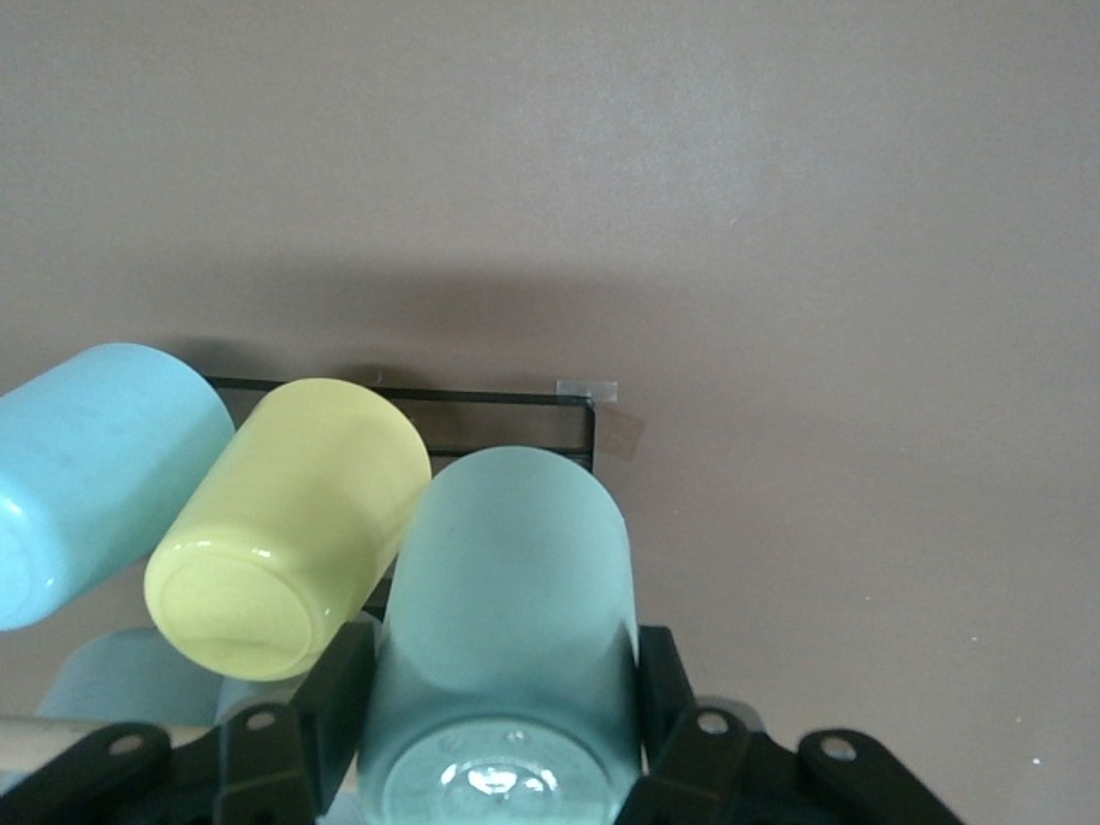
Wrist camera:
Q1. Which way, left or right, should the light blue cup at [502, 721] be dragged across the image to reach the yellow cup at [284, 540]?
A1. Left

Q2. depth relative to the camera, the yellow cup at [284, 540] vs the light blue cup at [502, 721]: farther or closer?
A2. Farther

Q3. Is the width of the yellow cup at [284, 540] over 1 inch? (Y/N)
A3. Y

Q4. In this photo, which way must the light blue cup at [502, 721] travel vertically to reach the yellow cup at [284, 540]: up or down?
A4. Up

